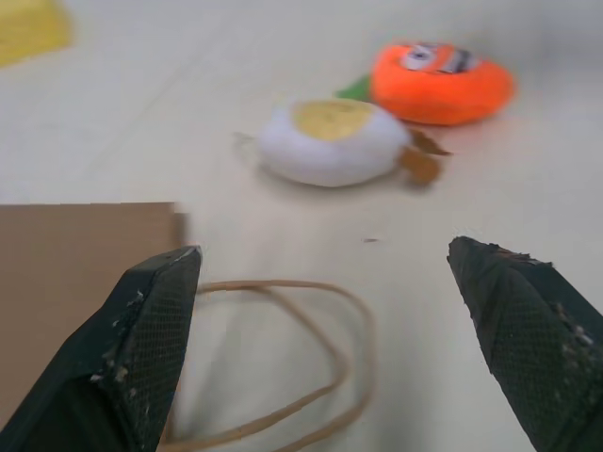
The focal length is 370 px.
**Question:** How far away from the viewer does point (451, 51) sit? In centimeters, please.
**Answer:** 26.1 centimeters

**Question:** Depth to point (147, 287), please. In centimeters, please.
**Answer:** 7.0 centimeters

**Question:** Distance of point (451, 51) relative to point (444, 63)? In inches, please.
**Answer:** 0.6 inches

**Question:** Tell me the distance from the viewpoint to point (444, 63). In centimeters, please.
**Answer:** 25.4 centimeters

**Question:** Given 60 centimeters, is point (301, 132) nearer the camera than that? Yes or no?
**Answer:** Yes

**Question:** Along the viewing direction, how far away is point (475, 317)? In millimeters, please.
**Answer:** 91 millimeters

